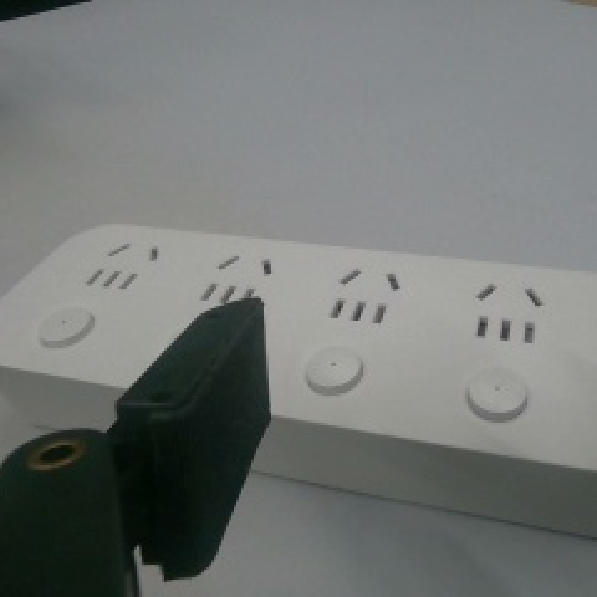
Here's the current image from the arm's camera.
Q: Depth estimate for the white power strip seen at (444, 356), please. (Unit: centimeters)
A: 14.4cm.
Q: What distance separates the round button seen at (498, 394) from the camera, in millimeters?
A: 133mm.
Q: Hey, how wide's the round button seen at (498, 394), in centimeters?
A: 1.4cm.
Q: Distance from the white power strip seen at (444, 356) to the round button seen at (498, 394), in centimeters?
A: 1.8cm.
